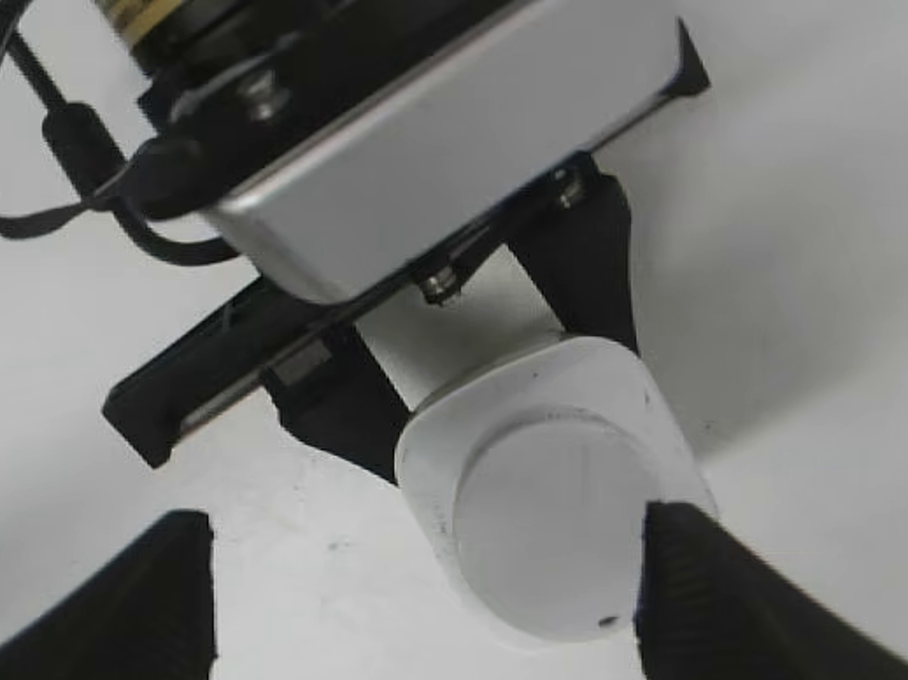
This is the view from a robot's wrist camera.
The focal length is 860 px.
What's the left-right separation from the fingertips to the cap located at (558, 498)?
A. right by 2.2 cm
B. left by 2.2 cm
A
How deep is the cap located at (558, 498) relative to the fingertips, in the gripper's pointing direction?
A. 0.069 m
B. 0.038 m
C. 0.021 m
C
